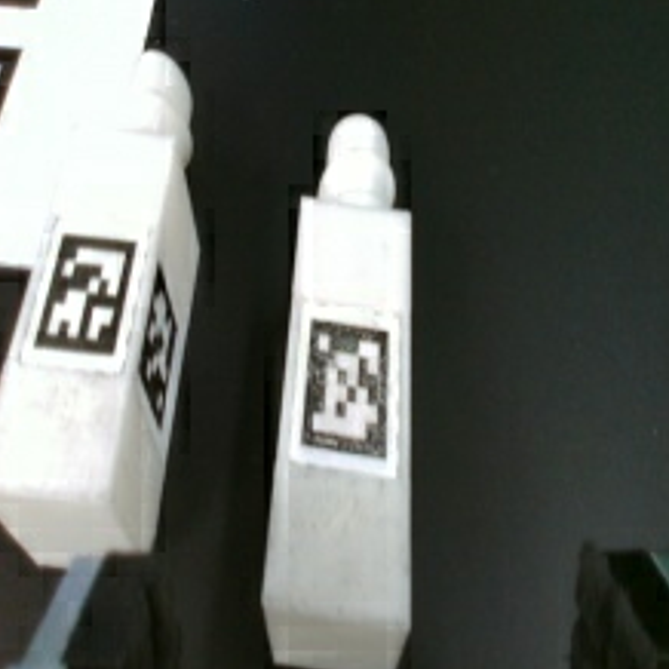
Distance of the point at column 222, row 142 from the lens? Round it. Roughly 18 centimeters
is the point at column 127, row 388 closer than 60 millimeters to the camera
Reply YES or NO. NO
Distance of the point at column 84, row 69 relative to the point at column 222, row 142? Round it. Roughly 6 centimeters
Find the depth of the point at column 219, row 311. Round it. Roughly 16 centimeters
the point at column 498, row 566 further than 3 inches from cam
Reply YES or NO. YES
